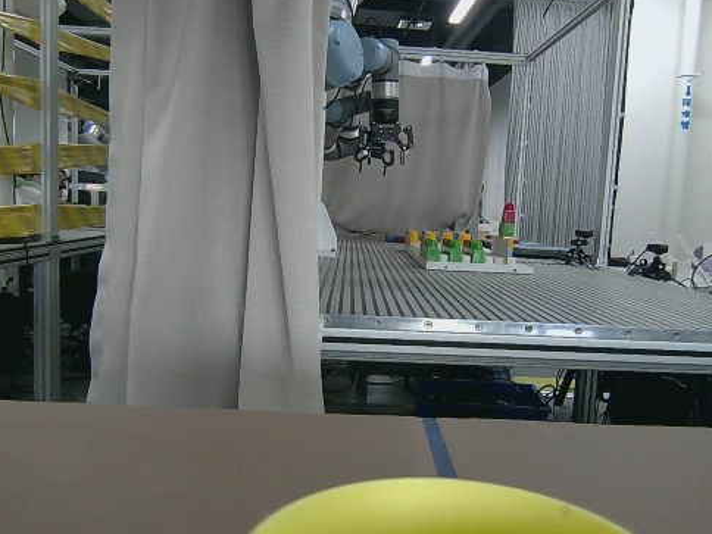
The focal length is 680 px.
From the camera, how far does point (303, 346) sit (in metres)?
0.871

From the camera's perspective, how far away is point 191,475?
361mm

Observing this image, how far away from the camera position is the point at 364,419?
46.2cm

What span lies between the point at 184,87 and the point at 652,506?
2.318 ft

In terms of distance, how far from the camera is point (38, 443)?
39.8 cm

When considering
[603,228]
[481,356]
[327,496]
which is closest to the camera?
[327,496]

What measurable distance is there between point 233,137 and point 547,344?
22.28 inches

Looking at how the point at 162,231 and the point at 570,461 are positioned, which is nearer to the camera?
the point at 570,461

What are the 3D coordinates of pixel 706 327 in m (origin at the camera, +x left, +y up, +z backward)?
(-0.576, -0.099, -1.096)

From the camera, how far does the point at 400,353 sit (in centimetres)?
104.3

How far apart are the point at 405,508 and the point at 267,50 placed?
768 mm

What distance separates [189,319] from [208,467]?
521 mm

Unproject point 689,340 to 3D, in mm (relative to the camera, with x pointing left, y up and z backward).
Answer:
(-528, -116, -1058)

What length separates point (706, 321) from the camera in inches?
45.26

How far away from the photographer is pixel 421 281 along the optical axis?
1.555 meters

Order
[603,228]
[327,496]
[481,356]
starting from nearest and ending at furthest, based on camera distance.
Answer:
[327,496] → [481,356] → [603,228]

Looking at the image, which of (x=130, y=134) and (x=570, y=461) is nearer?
(x=570, y=461)

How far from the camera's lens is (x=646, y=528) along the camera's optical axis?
318 millimetres

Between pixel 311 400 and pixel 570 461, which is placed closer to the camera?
pixel 570 461

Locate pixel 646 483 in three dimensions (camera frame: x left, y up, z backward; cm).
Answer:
(-16.3, -12.1, -37.3)

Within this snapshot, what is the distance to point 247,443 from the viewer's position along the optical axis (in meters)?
0.410

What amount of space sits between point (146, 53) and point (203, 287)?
29.6 centimetres

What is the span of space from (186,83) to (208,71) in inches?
1.20
